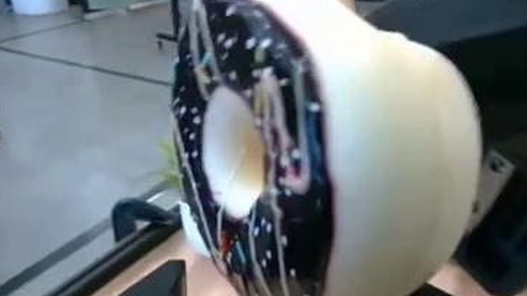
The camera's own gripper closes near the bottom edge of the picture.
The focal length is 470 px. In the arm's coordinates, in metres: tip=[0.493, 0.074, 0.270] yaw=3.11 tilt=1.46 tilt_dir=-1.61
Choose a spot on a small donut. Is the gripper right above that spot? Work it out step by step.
Small donut: at (327, 136)
Spot straight below the gripper: (285, 282)
Offset right in the image ≈ 0.000 m
Offset up in the image ≈ -0.028 m, after correcting for the viewing angle (in raw pixels, the point is above the landing spot)
Image right, in the arm's axes = (cos(yaw), sin(yaw)) = (cos(3.11), sin(3.11)) = (-1.000, 0.032)
Image up, in the arm's axes = (-sin(yaw), cos(yaw)) = (-0.032, -1.000)
Move = offset right × image right + offset up × image up = 0.000 × (-1.000, 0.032) + (-0.028) × (-0.032, -1.000) = (0.001, 0.028) m
Goal = tip + move = (0.493, 0.074) + (0.001, 0.028) = (0.494, 0.102) m
Length of the move = √(0.001² + 0.028²) = 0.028 m
Lined up (within 0.02 m)? 0.028 ≥ 0.02, so no
